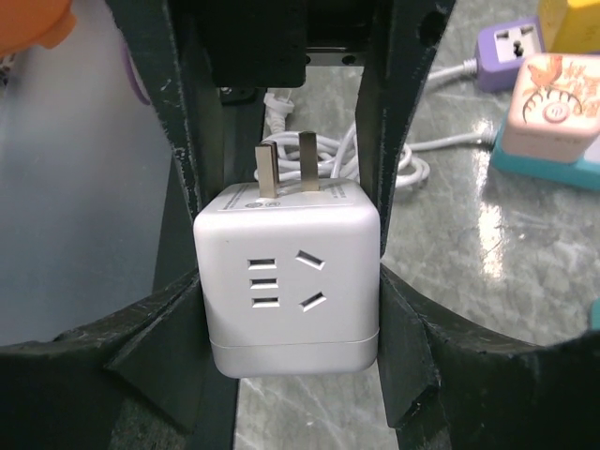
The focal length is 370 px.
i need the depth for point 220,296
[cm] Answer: That's 11.2 centimeters.
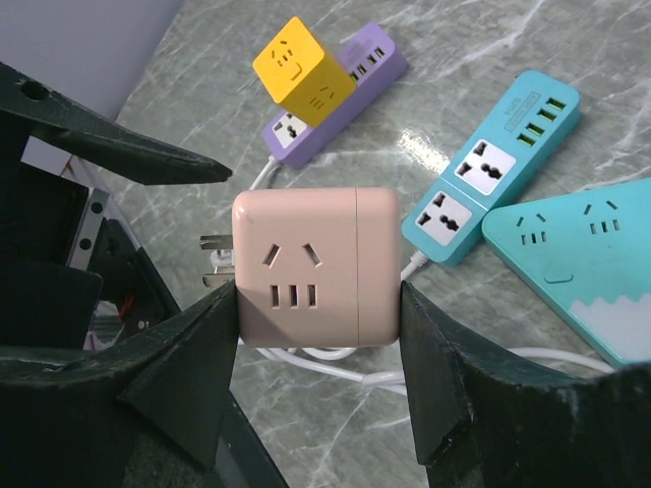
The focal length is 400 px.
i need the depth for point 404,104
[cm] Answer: That's 38.0 centimeters.
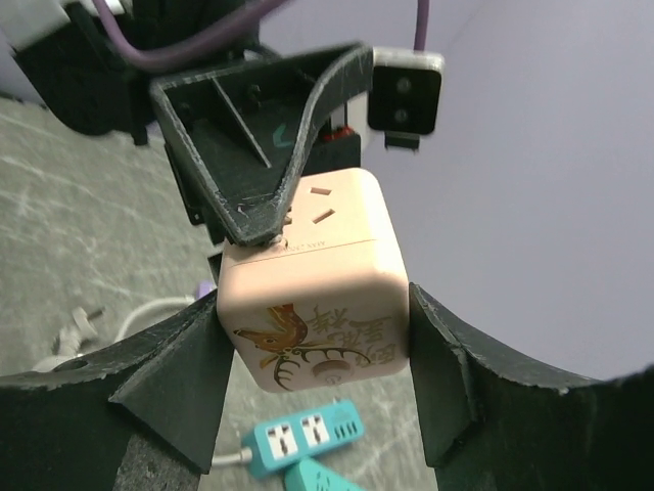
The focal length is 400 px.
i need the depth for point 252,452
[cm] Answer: That's 43.2 centimeters.
